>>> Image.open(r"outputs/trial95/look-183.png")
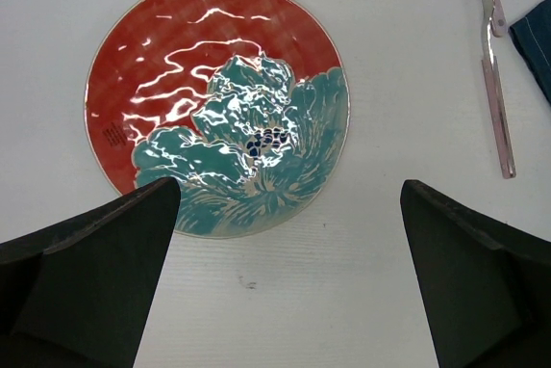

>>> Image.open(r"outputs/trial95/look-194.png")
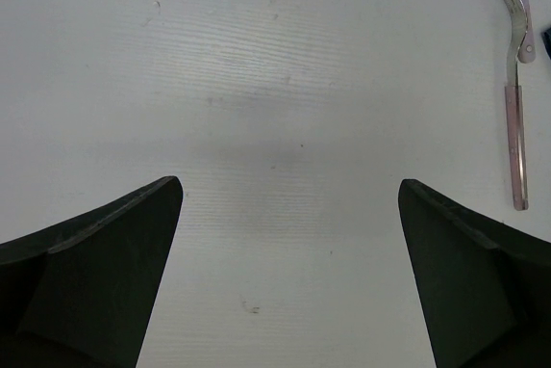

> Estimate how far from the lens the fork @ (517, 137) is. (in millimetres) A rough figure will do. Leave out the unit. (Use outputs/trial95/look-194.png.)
337
